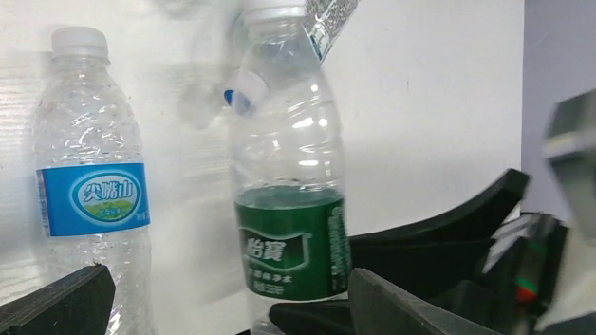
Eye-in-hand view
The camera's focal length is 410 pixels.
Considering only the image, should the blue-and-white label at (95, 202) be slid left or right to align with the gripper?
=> Right
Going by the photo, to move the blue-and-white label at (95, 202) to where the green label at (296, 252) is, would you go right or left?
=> Right
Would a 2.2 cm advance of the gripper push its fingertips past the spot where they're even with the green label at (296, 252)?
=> Nope
